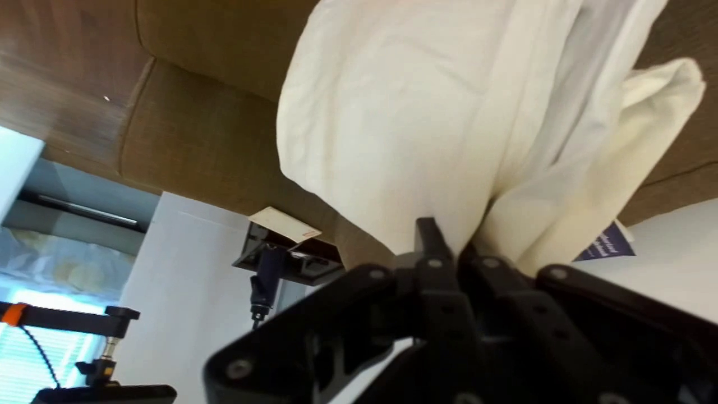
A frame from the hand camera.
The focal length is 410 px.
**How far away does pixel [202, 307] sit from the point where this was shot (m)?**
3.357

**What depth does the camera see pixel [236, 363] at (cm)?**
8.6

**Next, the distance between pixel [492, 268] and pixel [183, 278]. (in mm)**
3684

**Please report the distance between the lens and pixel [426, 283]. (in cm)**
11.5

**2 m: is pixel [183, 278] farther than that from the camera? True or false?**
true

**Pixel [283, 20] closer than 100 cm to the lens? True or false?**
true

